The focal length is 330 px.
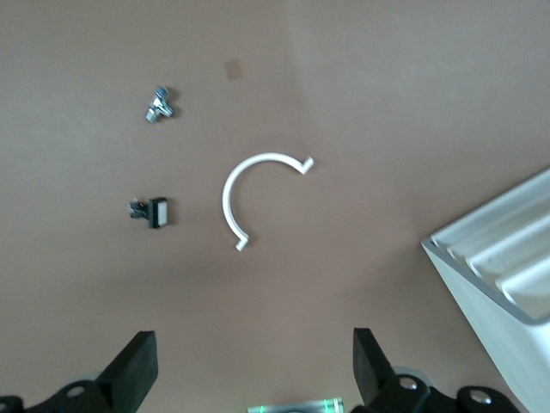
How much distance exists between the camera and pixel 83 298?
0.622m

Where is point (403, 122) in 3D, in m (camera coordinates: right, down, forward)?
(0.206, -0.143, 0.543)

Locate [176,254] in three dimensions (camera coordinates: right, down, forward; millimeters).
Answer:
(-182, 79, 599)

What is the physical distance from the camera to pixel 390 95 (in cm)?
53.4

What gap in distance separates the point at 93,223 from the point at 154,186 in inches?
5.28

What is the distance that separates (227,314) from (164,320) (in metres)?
0.121

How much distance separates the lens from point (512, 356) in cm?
43.5

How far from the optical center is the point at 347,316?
617 mm

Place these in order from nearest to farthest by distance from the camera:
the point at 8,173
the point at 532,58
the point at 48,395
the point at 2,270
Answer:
the point at 532,58 < the point at 8,173 < the point at 2,270 < the point at 48,395

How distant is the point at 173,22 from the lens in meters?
0.519

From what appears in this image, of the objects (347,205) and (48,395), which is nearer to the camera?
(347,205)

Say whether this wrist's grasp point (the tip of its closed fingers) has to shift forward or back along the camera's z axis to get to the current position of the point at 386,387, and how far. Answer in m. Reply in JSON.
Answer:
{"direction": "back", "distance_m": 0.060}

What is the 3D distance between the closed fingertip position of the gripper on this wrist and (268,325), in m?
0.486

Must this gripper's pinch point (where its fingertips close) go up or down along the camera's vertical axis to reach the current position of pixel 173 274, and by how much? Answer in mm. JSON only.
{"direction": "down", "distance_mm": 56}

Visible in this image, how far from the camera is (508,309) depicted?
0.349 meters

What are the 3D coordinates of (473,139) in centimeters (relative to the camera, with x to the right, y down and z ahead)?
(32.2, -11.6, 54.5)

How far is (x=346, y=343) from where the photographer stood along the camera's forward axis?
0.629 m

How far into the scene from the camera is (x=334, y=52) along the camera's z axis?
1.716 feet

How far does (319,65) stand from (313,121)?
0.087m

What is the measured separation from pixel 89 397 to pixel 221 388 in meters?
0.632

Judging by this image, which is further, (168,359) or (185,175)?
(168,359)

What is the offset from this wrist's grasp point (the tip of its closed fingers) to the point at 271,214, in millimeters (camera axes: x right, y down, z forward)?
(-1, -54, 416)

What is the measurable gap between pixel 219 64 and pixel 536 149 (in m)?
0.538

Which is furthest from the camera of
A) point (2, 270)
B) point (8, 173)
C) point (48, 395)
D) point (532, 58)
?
point (48, 395)

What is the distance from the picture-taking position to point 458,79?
0.527 m

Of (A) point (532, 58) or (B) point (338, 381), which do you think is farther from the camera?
(B) point (338, 381)

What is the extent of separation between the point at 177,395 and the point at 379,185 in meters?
0.565
